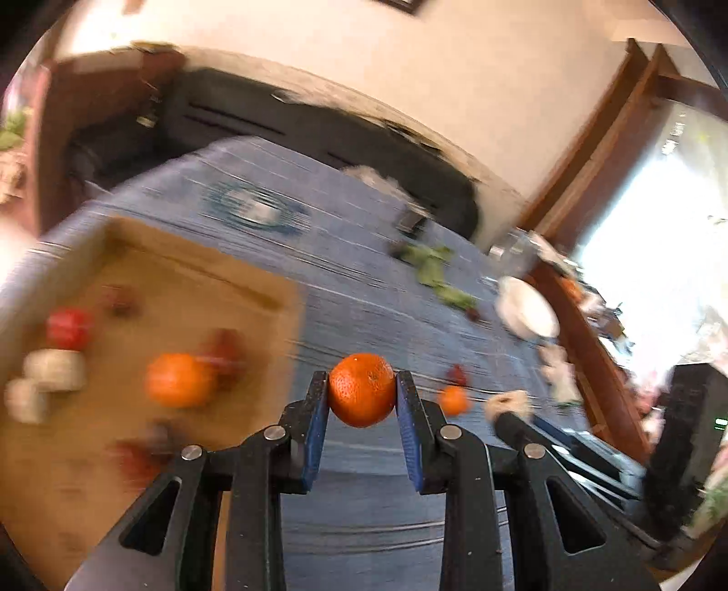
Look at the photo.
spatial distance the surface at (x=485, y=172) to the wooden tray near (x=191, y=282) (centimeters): 164
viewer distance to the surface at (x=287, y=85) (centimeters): 113
